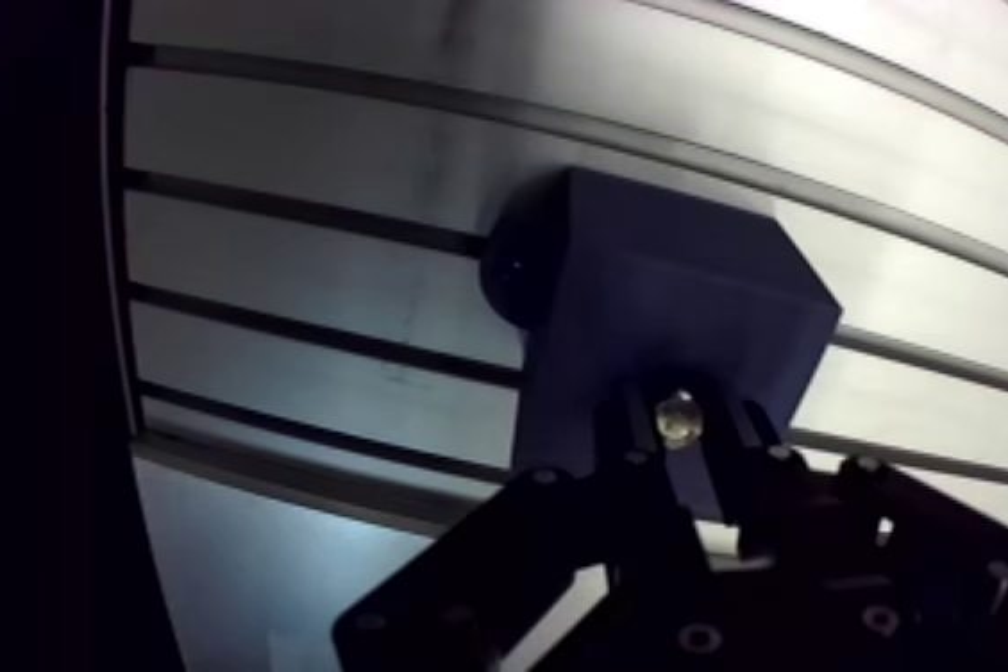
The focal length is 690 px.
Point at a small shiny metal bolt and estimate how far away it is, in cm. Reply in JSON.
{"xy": [678, 411], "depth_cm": 17.0}
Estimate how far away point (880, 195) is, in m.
0.224
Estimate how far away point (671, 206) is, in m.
0.207
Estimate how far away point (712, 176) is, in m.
0.226
